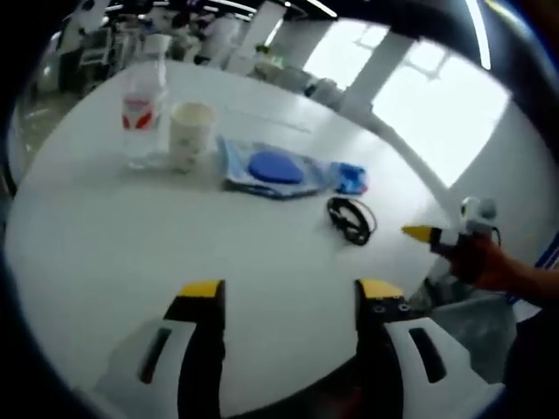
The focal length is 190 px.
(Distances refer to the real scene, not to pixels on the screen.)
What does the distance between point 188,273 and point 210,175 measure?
0.149m

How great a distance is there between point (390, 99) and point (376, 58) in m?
0.829

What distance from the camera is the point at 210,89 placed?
1.604 ft

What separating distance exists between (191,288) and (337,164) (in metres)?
0.366

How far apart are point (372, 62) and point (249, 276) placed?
338.2cm

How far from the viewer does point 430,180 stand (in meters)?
1.836

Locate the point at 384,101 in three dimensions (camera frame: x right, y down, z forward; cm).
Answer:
(145.7, -154.1, 217.3)

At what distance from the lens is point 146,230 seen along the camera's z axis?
0.154 m

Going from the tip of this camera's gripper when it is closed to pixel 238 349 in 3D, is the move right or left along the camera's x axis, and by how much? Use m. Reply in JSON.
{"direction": "left", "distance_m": 0.042}

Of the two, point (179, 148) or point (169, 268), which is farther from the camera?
point (179, 148)

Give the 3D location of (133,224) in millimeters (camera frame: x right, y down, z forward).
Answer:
(-166, 21, 149)

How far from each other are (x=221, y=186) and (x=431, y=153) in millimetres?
2578

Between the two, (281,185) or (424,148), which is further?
(424,148)

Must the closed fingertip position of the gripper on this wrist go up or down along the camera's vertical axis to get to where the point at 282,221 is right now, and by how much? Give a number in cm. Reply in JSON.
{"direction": "up", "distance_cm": 2.8}

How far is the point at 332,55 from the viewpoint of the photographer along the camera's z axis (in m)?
2.832

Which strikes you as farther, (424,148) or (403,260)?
(424,148)

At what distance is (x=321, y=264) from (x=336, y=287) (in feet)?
0.129

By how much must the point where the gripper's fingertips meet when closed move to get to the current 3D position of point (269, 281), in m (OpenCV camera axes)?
(-0.017, 0.033, 0.067)

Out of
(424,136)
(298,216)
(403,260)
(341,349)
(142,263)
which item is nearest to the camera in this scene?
(142,263)

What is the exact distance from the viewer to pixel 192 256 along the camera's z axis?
6.58 inches

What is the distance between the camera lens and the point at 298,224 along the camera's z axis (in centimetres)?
27.2

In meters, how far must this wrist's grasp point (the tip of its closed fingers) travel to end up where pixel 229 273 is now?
0.079

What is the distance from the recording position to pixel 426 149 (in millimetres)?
1840

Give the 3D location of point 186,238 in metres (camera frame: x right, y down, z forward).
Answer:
(-0.107, 0.036, 0.176)

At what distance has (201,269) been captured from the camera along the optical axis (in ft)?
0.537

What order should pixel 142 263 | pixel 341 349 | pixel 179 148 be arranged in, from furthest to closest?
pixel 179 148 → pixel 341 349 → pixel 142 263

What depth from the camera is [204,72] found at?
0.628 metres
